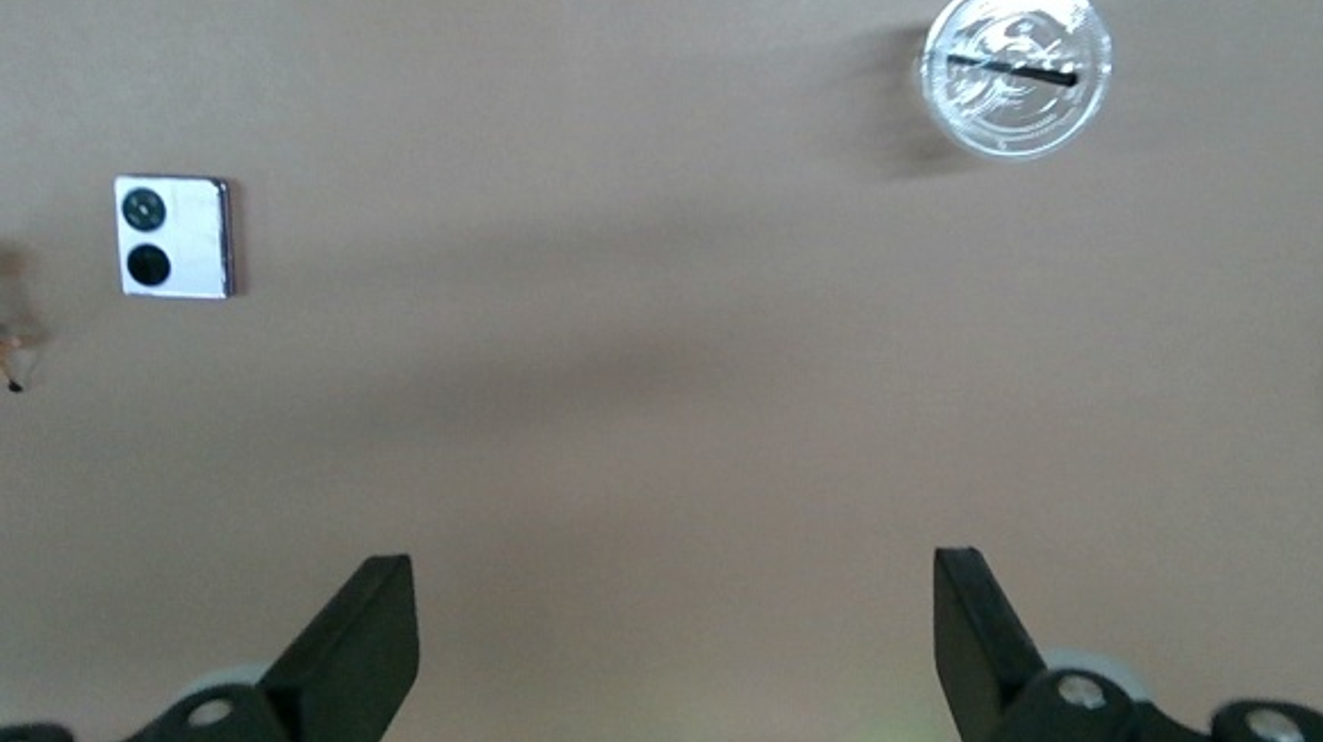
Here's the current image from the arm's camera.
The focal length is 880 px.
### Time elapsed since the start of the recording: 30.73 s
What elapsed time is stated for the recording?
The stated elapsed time is 30.73 s.

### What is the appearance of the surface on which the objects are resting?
The objects are resting on a plain, greyish-brown surface.

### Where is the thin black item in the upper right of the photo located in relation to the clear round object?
The thin black item appears within the outline of the clear round object.

### Before I do anything, I need to know how wide the phone @ (176, 237) is. Measure in cm.
8.1 cm

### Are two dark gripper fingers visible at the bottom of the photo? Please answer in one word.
Yes

### Need depth of the phone @ (176, 237) from the camera. Measure in cm.
61.7 cm

